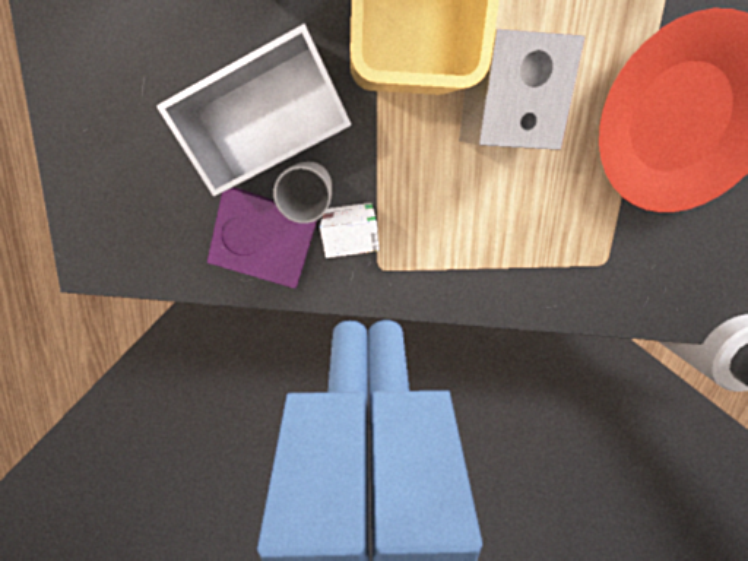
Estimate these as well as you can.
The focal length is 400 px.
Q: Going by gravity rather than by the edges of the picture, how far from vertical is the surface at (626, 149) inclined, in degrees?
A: About 67 deg
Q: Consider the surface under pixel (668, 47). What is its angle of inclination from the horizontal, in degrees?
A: About 18 deg
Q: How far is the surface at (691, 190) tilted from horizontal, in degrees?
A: About 18 deg
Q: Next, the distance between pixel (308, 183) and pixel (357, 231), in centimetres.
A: About 8 cm
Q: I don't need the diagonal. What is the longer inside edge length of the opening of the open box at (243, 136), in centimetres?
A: About 11 cm
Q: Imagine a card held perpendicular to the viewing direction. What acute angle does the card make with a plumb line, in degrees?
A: About 68 deg
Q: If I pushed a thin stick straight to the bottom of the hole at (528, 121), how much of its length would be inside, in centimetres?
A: About 2 cm
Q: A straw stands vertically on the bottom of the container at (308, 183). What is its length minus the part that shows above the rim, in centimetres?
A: About 6 cm
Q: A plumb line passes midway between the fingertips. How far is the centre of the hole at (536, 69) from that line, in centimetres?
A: About 17 cm
